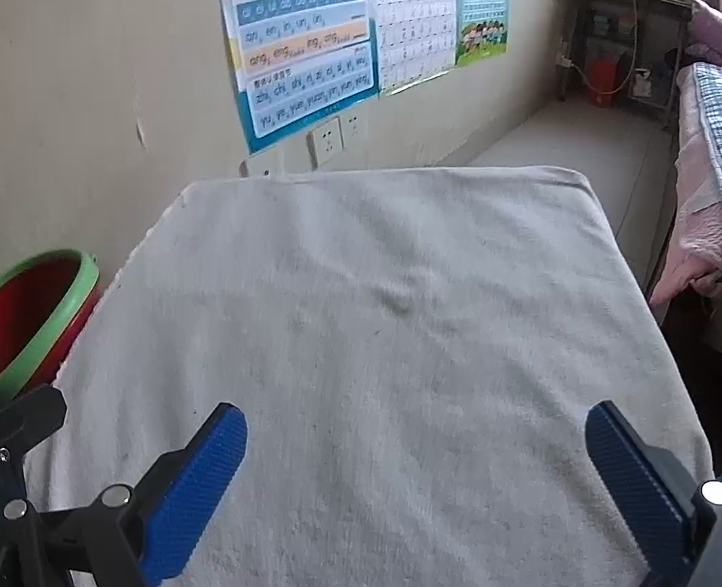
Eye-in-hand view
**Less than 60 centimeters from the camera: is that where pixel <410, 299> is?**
Yes

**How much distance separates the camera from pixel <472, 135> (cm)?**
Looks like 140.8 centimeters.

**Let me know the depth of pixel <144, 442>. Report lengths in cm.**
It's about 27.2 centimeters away.

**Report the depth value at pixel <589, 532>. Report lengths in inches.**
7.5 inches from the camera.

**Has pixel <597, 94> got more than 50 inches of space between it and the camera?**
Yes

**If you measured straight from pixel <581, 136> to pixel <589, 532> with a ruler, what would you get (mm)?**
roughly 1862 millimeters

